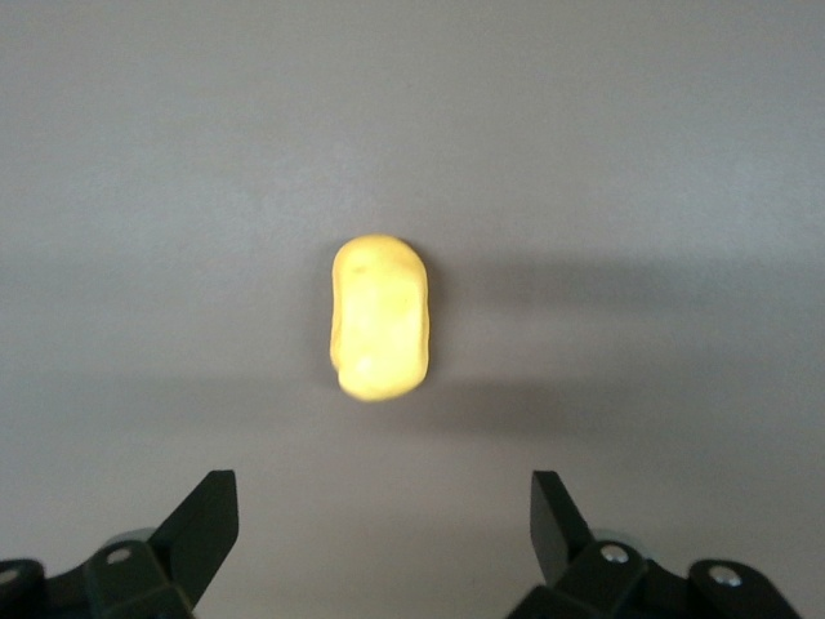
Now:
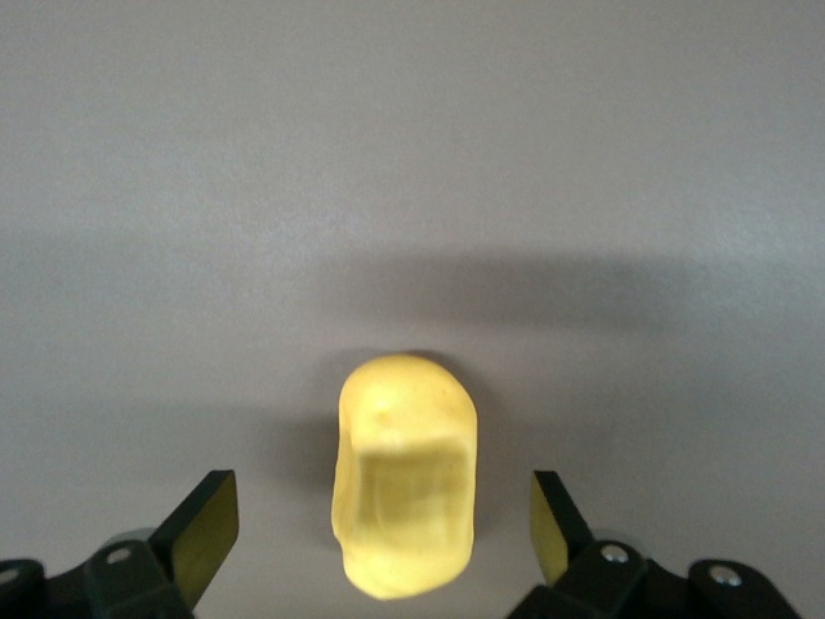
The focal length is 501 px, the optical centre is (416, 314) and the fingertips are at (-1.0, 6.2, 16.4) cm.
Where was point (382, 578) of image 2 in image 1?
[366, 379]
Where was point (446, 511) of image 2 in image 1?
[403, 335]
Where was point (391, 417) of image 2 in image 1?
[365, 268]
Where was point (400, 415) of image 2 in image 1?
[371, 267]
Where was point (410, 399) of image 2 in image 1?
[377, 256]
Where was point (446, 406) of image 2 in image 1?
[402, 261]
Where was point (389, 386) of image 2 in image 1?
[364, 249]
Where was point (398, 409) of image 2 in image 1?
[370, 263]
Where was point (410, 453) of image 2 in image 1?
[377, 290]
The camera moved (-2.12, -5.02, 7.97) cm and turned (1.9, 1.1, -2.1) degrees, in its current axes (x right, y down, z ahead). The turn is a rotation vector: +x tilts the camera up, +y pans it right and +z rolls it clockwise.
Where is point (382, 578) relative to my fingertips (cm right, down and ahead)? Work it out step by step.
Same point in image 1: (366, 379)
Lens distortion: small
With the camera's turn undone = (366, 379) rotated by (-1.9, -1.1, 2.1) degrees = (353, 394)
Parallax in y = 394 - 578 = -184 px
Pixels from centre = 394 - 314 = 80 px
Depth = (focal length * move down - pixels from centre * move ahead) / parallax = (501 * (-5.02) - 80 * 7.97) / (-184) = (-2515.02 - 637.6) / (-184) = -3152.62 / (-184) = 17.1 cm
Right of the camera = (x - centre x) * depth / focal length = (382 - 416) * 17.1 / 501 = -1.2 cm
Down from the camera = (y - centre y) * depth / focal length = (578 - 314) * 17.1 / 501 = 9.0 cm
Offset = (right, down, depth) - fingertips = (-1.2, 9.0, 17.1) - (-1.0, 6.2, 16.4) = (-0.2, 2.8, 0.7) cm
Between the fingers? no
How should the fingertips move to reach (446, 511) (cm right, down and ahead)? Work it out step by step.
Same point in image 1: (403, 335)
Lens distortion: small
With the camera's turn undone = (403, 335) rotated by (-1.9, -1.1, 2.1) degrees = (392, 351)
Parallax in y = 351 - 511 = -160 px
Pixels from centre = 351 - 314 = 37 px
Depth = (focal length * move down - pixels from centre * move ahead) / parallax = (501 * (-5.02) - 37 * 7.97) / (-160) = (-2515.02 - 294.89) / (-160) = -2809.91 / (-160) = 17.6 cm
Right of the camera = (x - centre x) * depth / focal length = (446 - 416) * 17.6 / 501 = 1.1 cm
Down from the camera = (y - centre y) * depth / focal length = (511 - 314) * 17.6 / 501 = 6.9 cm
Offset = (right, down, depth) - fingertips = (1.1, 6.9, 17.6) - (-1.0, 6.2, 16.4) = (2.1, 0.7, 1.2) cm
Between the fingers? maybe
